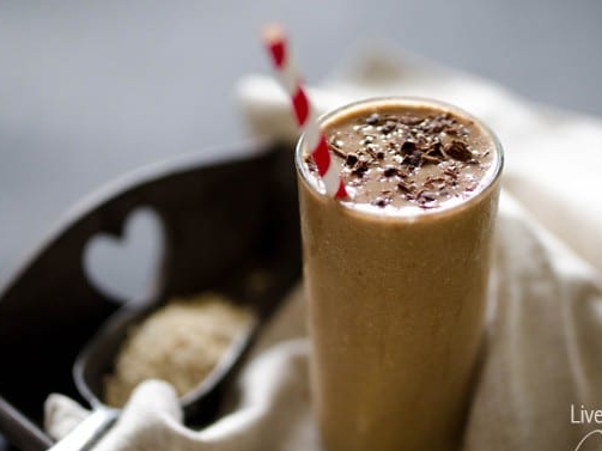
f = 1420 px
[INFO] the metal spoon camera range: 54.7 centimetres
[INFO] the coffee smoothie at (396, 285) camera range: 50.6 centimetres
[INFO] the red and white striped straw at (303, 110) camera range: 47.7 centimetres
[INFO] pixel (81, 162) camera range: 73.6 centimetres
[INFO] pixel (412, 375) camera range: 53.8 centimetres
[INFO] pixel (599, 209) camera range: 63.5 centimetres
